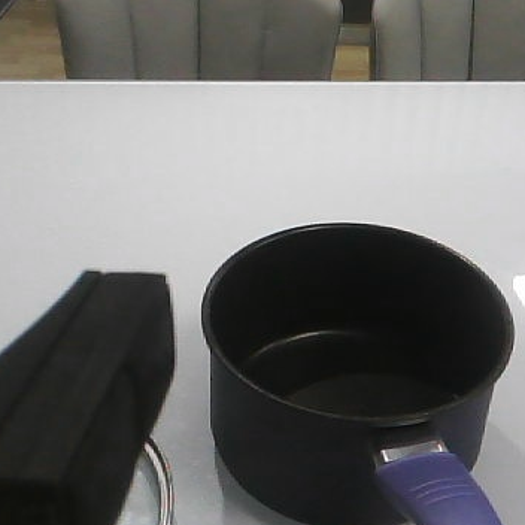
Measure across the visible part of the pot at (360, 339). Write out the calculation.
True size ≈ 14.5 cm
Edges: (210, 383), (492, 386)
Apparent size = √((492 − 210)² + (386 − 383)²) = 282 px
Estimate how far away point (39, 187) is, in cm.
64.8
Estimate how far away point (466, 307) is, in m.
0.443
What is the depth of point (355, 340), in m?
0.499
